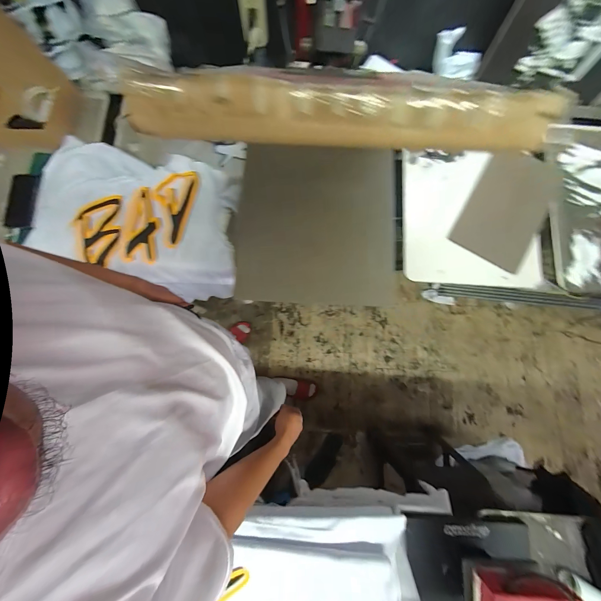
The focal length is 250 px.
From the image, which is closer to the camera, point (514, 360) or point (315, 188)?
point (315, 188)

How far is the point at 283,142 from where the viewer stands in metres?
0.259

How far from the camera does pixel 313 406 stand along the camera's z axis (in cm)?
139.5

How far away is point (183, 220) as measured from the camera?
72.3 cm

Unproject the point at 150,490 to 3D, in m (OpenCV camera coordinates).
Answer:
(-0.125, 0.159, 0.211)

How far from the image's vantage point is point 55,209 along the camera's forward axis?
0.704 meters

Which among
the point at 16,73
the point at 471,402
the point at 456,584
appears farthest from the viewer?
the point at 471,402

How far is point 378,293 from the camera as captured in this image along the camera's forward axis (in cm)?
88.3

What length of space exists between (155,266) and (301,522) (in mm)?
738

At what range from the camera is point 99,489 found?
184 millimetres

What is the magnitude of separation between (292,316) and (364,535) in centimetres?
102.7

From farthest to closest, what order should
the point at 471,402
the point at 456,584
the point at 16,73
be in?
the point at 471,402 → the point at 16,73 → the point at 456,584

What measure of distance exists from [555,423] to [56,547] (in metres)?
2.073

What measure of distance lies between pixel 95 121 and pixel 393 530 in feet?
4.661

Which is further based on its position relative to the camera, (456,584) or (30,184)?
(30,184)

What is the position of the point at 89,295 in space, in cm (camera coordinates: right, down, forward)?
(-20.6, -0.5, 24.7)

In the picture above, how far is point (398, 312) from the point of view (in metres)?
1.494

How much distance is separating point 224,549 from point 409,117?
0.563m

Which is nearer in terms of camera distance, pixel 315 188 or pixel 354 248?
pixel 315 188

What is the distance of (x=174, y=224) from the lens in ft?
2.398

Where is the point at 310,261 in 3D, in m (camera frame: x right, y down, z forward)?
(0.036, -0.137, 0.880)

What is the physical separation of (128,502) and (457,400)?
1612 mm

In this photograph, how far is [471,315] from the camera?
4.914ft
